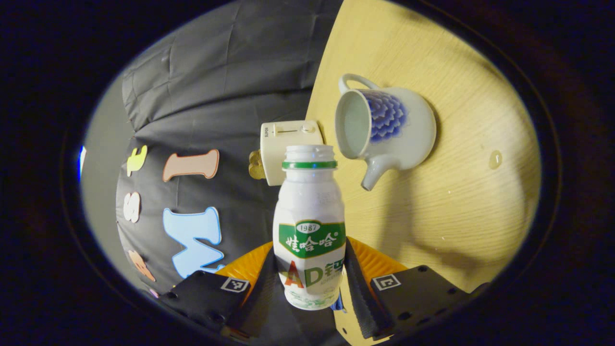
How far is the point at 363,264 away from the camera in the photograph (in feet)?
0.28

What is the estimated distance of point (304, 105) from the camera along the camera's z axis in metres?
0.55

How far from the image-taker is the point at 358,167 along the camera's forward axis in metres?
0.28

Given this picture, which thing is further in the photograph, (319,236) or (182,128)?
(182,128)

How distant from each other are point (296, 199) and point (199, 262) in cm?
58.0

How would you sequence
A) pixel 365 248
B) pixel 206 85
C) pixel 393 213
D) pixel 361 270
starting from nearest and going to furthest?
pixel 361 270
pixel 365 248
pixel 393 213
pixel 206 85

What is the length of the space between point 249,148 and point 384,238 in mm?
531

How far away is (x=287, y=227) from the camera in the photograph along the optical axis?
0.09 m

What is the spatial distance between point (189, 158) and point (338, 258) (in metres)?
0.63

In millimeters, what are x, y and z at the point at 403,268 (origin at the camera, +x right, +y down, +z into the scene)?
(65, 70, 69)

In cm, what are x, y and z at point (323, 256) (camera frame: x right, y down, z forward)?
(1.1, 6.1, 8.8)

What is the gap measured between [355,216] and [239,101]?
548 millimetres

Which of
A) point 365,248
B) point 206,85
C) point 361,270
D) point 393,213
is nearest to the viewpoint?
point 361,270

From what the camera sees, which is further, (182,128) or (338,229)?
(182,128)

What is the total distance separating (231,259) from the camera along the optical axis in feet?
1.33

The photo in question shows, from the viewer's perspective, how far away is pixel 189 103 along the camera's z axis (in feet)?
1.27

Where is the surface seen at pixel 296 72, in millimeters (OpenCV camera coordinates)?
(-39, -444, 456)

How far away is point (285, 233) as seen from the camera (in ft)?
0.30

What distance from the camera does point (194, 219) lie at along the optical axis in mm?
414

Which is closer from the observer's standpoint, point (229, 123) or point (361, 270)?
point (361, 270)

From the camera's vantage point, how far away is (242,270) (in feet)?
0.26

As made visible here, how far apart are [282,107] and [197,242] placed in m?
0.65

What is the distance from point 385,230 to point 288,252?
0.634 feet
